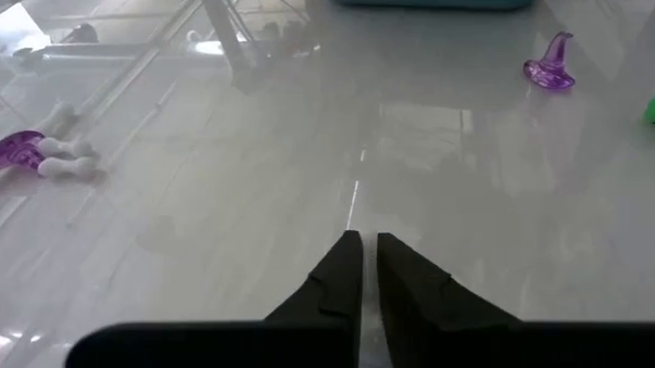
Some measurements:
From where this photo was taken, how far away is the point at 224,146?
A: 15.8 centimeters
B: 4.9 centimeters
C: 28.5 centimeters
D: 8.8 centimeters
Answer: A
How far does the tiny purple witch hat located at 550,72 lie from the point of view of this shot?
A: 27.1 centimeters
B: 15.5 centimeters
Answer: B
How far away from the viewer does the point at 276,166 sit?
A: 6.8 centimeters
B: 14.6 centimeters
C: 31.2 centimeters
Answer: B
Compute the norm of the vector from the point at 224,146 to the tiny purple witch hat located at 550,72.
A: 4.2 centimeters
B: 7.9 centimeters
C: 2.2 centimeters
D: 15.0 centimeters
Answer: D
Is the point at 264,141 nearer than 8 centimeters to the camera or not?
A: No
B: Yes
Answer: A
